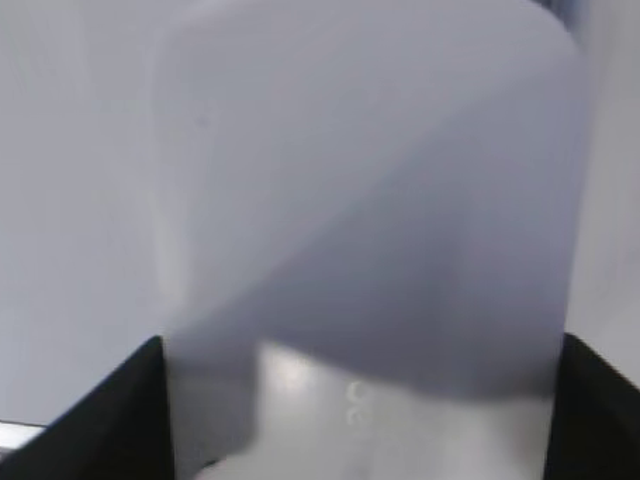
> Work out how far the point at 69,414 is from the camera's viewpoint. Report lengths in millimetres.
Roughly 93 millimetres.
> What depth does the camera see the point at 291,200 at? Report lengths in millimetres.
Roughly 99 millimetres.
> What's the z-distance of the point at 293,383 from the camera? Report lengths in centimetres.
Roughly 10.8 centimetres.
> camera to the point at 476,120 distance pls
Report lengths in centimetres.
Roughly 9.5 centimetres.
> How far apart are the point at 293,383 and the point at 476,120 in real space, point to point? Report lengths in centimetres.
Roughly 4.8 centimetres.
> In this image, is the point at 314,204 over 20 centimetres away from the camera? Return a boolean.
False
